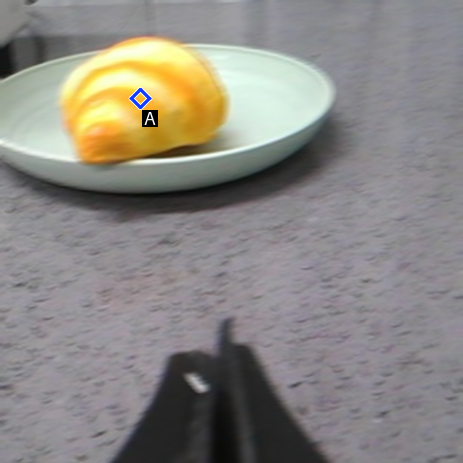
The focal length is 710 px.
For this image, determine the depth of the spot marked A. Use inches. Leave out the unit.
12.4
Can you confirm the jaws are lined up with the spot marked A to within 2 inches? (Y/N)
Y
